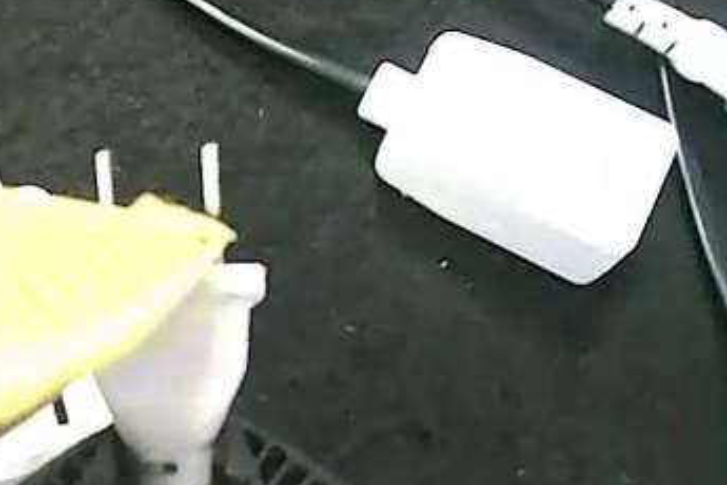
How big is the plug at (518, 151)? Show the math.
Real span ≈ 5.7 cm
Edge pixels: (372, 78), (647, 216)
Apparent span = √((647 - 372)² + (216 - 78)²) = 308 px
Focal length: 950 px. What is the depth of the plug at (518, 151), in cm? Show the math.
Depth = focal length × real span / apparent span = 950 × 5.7 / 308 = 17.6 cm
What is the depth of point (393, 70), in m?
0.187
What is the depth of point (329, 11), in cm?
19.9
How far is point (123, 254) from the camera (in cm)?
9.0
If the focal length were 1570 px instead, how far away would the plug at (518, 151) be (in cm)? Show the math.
Depth = focal length × real span / apparent span = 1570 × 5.7 / 308 = 29.1 cm
